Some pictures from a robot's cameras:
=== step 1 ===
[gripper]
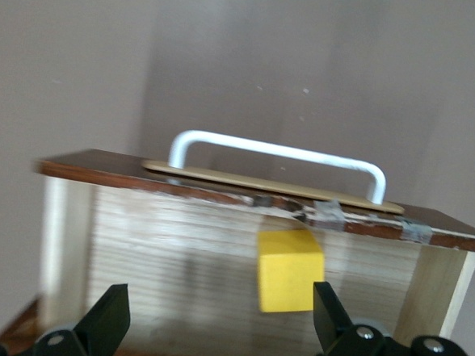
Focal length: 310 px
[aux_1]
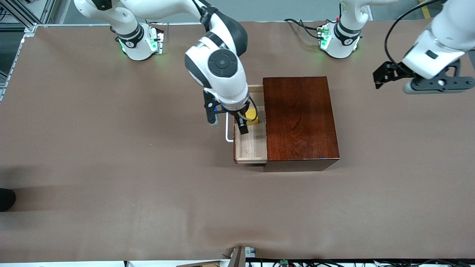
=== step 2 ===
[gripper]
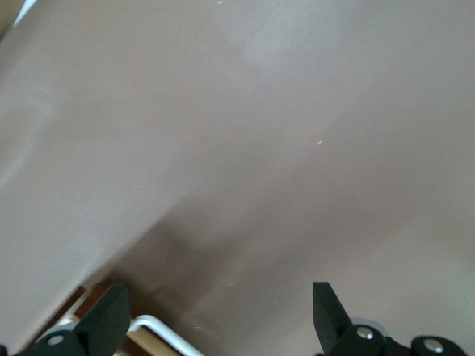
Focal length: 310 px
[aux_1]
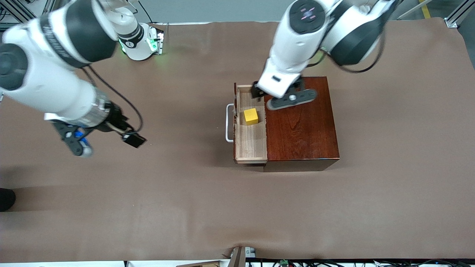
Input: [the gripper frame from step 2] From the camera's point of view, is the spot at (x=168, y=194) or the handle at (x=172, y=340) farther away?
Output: the spot at (x=168, y=194)
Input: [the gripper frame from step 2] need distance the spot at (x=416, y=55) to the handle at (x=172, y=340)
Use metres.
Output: 0.582 m
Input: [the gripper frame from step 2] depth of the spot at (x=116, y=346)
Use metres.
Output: 0.135 m
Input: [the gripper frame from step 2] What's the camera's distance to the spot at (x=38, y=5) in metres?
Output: 0.489 m
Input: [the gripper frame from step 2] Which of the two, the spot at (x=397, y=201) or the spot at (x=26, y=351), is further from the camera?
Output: the spot at (x=397, y=201)
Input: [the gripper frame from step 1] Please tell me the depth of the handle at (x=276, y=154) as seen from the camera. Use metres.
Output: 0.228 m
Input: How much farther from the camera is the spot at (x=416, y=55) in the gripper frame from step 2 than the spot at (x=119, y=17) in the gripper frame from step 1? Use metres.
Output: 0.146 m
